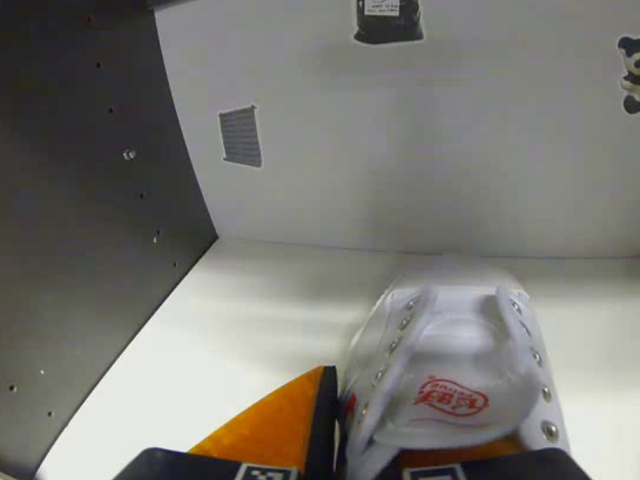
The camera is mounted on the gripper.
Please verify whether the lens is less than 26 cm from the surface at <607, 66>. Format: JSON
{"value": true}
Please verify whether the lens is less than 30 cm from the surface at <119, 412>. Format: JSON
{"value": true}
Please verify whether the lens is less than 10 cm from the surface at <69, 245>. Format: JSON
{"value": false}
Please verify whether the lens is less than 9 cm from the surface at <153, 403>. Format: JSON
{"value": false}
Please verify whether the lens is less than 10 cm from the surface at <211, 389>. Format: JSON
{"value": false}
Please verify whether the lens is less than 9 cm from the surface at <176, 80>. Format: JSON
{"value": false}
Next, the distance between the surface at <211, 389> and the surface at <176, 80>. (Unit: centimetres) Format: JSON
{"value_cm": 21.0}
